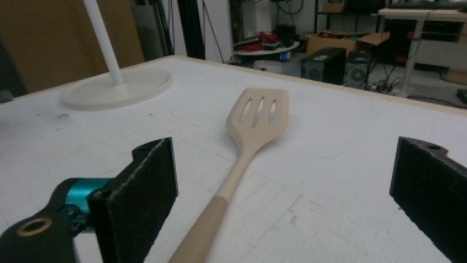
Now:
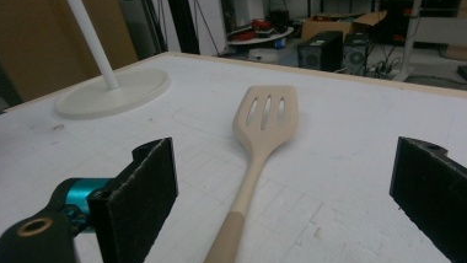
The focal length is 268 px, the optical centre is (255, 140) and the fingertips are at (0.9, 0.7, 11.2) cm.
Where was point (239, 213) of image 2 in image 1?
[223, 198]
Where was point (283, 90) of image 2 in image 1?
[276, 93]
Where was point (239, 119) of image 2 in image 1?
[232, 117]
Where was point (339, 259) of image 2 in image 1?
[310, 243]
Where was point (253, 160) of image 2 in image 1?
[242, 154]
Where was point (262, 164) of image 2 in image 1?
[250, 158]
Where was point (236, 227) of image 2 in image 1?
[219, 210]
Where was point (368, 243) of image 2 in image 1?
[338, 231]
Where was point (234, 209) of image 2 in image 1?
[218, 194]
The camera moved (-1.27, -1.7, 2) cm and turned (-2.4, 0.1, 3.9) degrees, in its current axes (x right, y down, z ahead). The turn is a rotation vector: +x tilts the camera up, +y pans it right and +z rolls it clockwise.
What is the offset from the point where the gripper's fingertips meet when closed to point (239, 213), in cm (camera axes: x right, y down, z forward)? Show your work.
In image 1: (223, 198)
Lens distortion: small
With the camera's turn undone = (223, 198) rotated by (2.4, -0.1, -3.9) degrees = (226, 188)
Disparity in y = 188 - 213 = -25 px
Pixels from centre = 188 - 140 = 48 px
Depth = (focal length · move down - pixels from centre · move ahead) / disparity = (268 · (-1.7) - 48 · 2) / (-25) = (-455.6 - 96) / (-25) = -551.6 / (-25) = 22.1 cm
Right of the camera = (x - centre x) · depth / focal length = (239 - 255) · 22.1 / 268 = -1.3 cm
Down from the camera = (y - centre y) · depth / focal length = (213 - 140) · 22.1 / 268 = 6.0 cm
From the fingertips = (right, down, depth) - fingertips = (-1.3, 6.0, 22.1) - (0.9, 0.7, 11.2) = (-2.2, 5.3, 10.9) cm
Between the fingers? no
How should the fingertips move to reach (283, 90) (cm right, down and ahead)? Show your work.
In image 1: (276, 93)
Lens distortion: small
With the camera's turn undone = (276, 93) rotated by (2.4, -0.1, -3.9) degrees = (272, 80)
Disparity in x = 272 - 283 = -11 px
Pixels from centre = 272 - 255 = 17 px
Depth = (focal length · move right - pixels from centre · move ahead) / disparity = (268 · (-1.27) - 17 · 2) / (-11) = (-340.36 - 34) / (-11) = -374.36 / (-11) = 34.0 cm
Right of the camera = (x - centre x) · depth / focal length = (283 - 255) · 34.0 / 268 = 3.6 cm
Down from the camera = (y - centre y) · depth / focal length = (90 - 140) · 34.0 / 268 = -6.3 cm
From the fingertips = (right, down, depth) - fingertips = (3.6, -6.3, 34.0) - (0.9, 0.7, 11.2) = (2.7, -7.0, 22.8) cm
Between the fingers? no
